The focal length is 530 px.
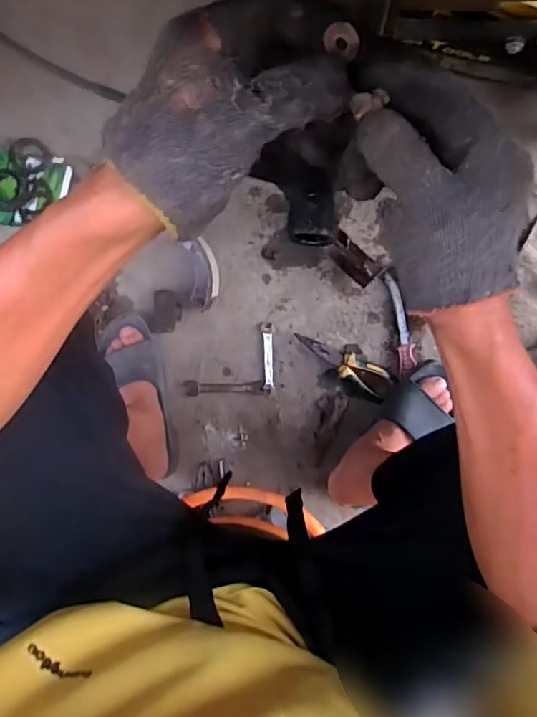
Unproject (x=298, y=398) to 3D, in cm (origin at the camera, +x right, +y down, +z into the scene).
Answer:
(5.1, 6.7, 88.0)

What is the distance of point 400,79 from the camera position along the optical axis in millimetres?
274

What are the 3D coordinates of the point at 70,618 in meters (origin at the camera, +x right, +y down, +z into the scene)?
(-0.132, 0.173, 0.350)

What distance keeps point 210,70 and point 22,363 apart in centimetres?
20.7

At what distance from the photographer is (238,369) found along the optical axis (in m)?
0.883

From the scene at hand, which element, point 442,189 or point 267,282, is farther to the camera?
point 267,282

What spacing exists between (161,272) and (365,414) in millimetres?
414

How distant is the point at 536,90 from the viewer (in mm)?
806

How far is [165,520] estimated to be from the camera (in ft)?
1.744

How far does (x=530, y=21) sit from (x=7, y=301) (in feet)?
2.514

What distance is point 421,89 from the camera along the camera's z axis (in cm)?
27.2

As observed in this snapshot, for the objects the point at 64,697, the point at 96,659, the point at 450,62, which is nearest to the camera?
the point at 64,697

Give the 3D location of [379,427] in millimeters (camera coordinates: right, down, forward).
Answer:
(172, 107, 812)

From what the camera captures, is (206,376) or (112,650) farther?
(206,376)

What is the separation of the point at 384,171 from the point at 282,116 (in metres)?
0.064

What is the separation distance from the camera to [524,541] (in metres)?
0.344

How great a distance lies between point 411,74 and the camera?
0.271 meters

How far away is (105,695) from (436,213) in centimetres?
32.2

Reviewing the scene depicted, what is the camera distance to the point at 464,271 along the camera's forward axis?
0.930 ft

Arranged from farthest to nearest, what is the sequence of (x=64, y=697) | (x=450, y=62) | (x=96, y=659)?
(x=450, y=62) > (x=96, y=659) > (x=64, y=697)

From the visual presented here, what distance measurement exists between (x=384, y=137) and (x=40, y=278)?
20.4 cm

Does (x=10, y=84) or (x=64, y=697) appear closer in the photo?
(x=64, y=697)

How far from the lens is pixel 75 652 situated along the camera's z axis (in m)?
0.322
